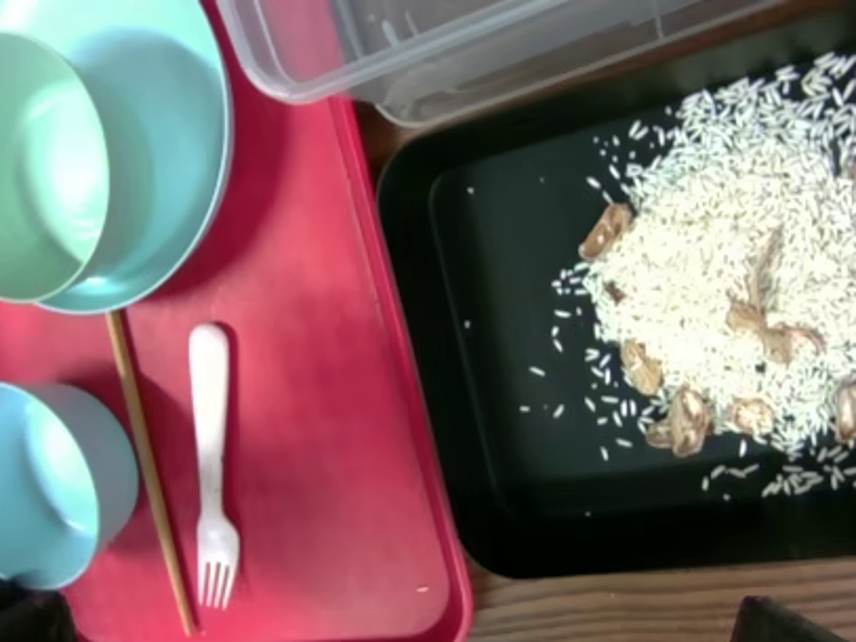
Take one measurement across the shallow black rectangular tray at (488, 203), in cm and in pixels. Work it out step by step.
Real size ≈ 19.7 cm
Edges: (725, 44), (762, 560)
Apparent size = sqrt((762 - 725)^2 + (560 - 44)^2) = 517 px
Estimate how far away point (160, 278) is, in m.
0.328
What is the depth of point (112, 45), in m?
0.327
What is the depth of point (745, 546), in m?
0.273
